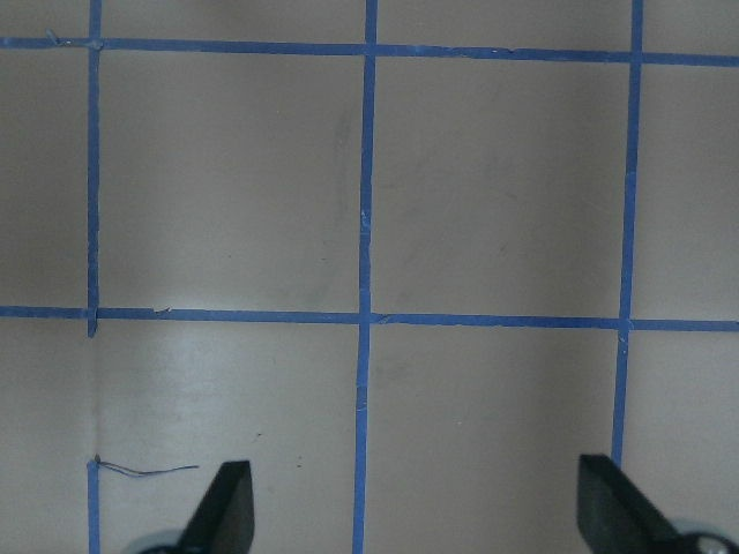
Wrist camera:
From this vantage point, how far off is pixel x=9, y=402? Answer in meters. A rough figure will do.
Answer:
0.49
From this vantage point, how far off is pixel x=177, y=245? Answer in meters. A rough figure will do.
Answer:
0.48
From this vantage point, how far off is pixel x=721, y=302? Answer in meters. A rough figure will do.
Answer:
0.49
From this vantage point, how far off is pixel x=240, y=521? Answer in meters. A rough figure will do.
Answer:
0.13
